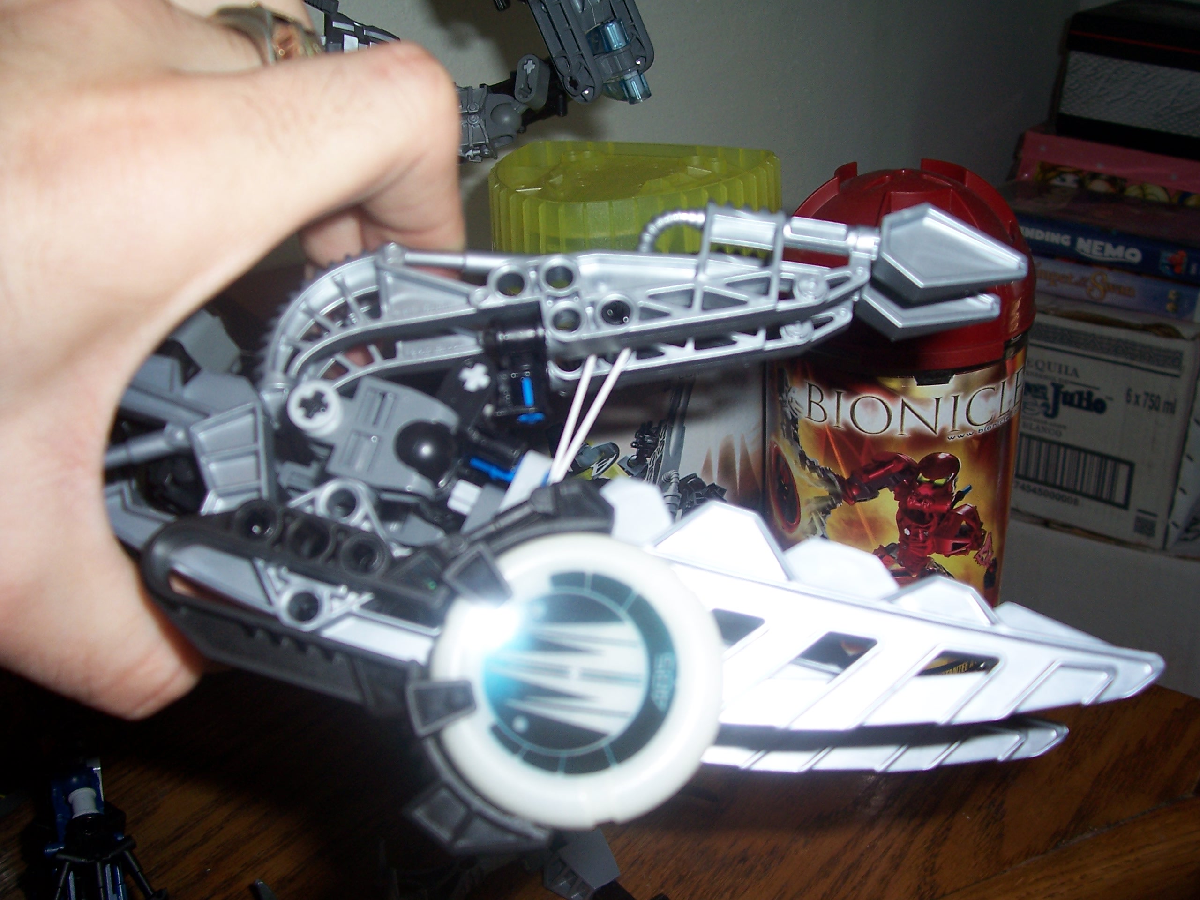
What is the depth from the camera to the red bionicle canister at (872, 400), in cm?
49.6
